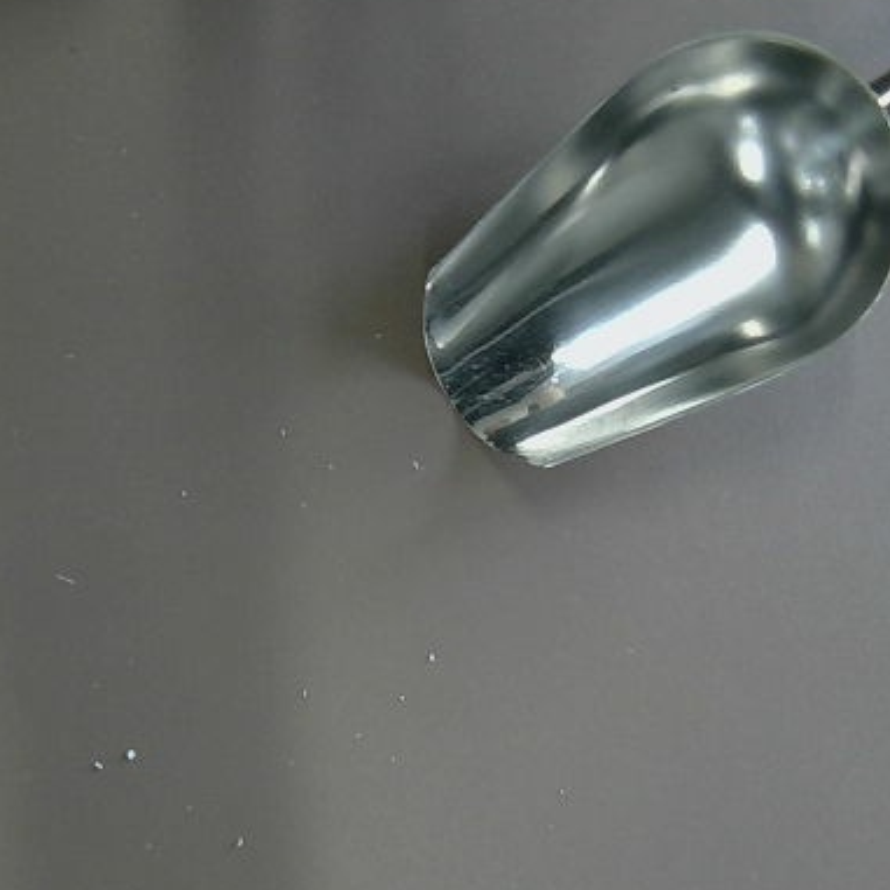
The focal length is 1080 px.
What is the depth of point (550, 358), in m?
0.331
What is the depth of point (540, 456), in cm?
34.2
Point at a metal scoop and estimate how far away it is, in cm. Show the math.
Location: (673, 246)
Endpoints: (676, 50), (889, 273)
Size in pixels = √((889 - 676)² + (273 - 50)²) = 308 px
True size ≈ 8.8 cm
Depth = focal length · true size / size in pixels = 1080 · 8.8 / 308 = 30.9 cm
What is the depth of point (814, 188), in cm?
31.8
